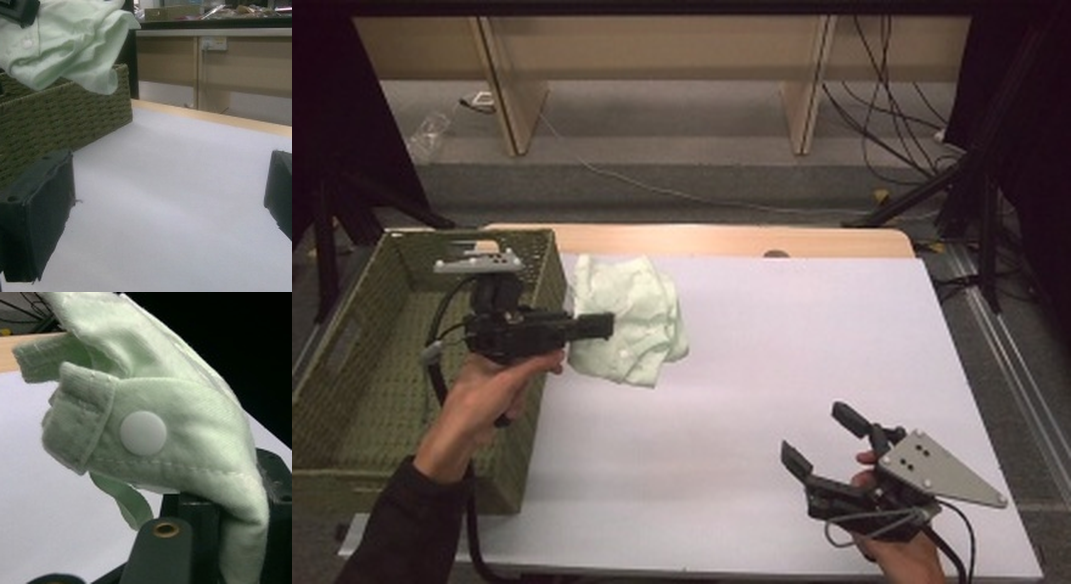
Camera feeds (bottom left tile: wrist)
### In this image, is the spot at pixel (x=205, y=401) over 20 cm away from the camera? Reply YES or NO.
NO

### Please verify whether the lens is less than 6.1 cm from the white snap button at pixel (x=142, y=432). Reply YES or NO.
NO

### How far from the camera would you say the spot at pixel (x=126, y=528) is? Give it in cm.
35.1 cm

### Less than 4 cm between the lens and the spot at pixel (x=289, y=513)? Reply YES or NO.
NO

